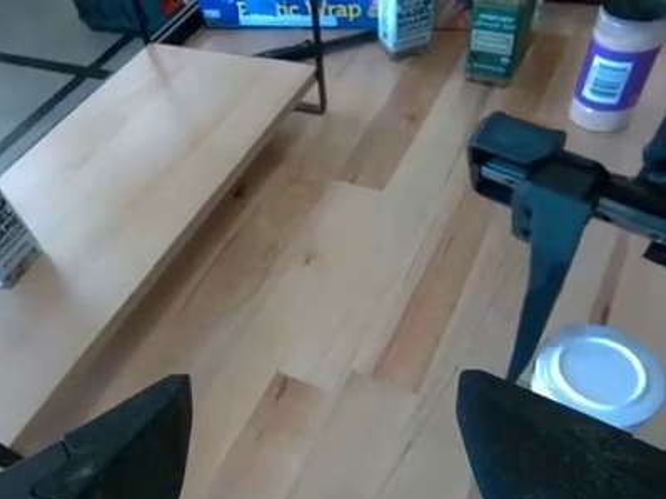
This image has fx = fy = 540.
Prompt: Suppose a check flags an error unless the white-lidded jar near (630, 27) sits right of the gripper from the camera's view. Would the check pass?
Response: Yes.

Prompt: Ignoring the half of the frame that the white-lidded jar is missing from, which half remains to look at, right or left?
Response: Right.

